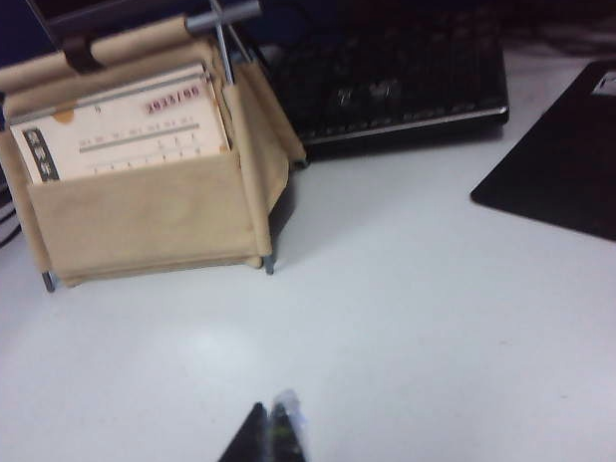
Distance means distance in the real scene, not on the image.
the spot at 149,126 → the spot at 227,382 length:
17 cm.
the spot at 7,448 z distance from camera:
26 cm.
lens-to-spot at 149,126 distance:
29 cm.
camera depth of the spot at 525,371:
21 cm.
the spot at 520,390 range from camera:
20 cm.
depth reading for the spot at 262,395:
24 cm.
range to the spot at 432,32:
41 cm.
